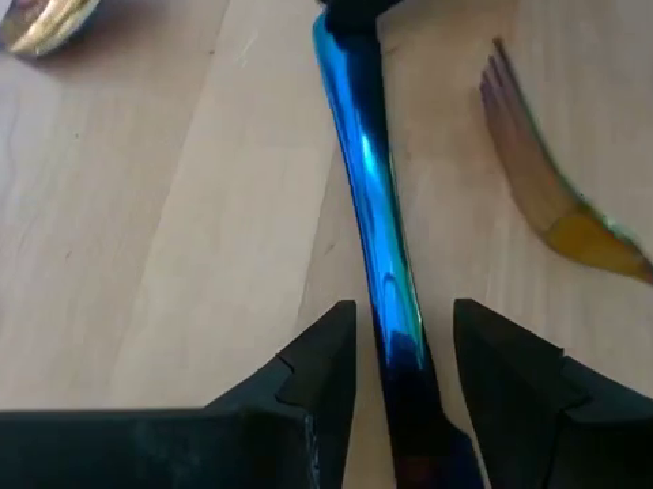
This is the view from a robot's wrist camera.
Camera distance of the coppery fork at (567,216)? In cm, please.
Approximately 9.5 cm

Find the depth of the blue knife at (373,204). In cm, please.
Approximately 11.5 cm

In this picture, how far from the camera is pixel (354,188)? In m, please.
Approximately 0.119 m

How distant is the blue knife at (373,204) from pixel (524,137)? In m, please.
Approximately 0.041 m

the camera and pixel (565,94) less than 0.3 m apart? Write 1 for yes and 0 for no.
1

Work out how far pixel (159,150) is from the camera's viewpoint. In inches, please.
Approximately 5.4 in

